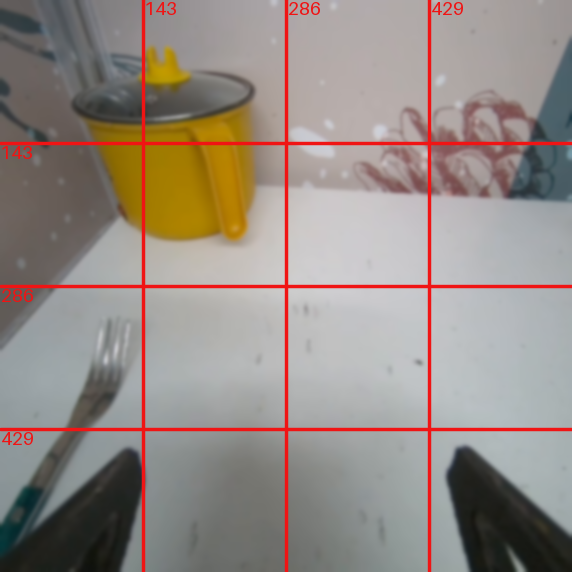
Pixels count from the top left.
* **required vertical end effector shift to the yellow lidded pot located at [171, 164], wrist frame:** up 4.5 cm
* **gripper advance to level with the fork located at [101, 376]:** 11.3 cm
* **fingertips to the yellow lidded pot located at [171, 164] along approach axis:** 23.3 cm
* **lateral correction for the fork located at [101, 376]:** left
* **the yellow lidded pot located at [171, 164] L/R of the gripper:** left
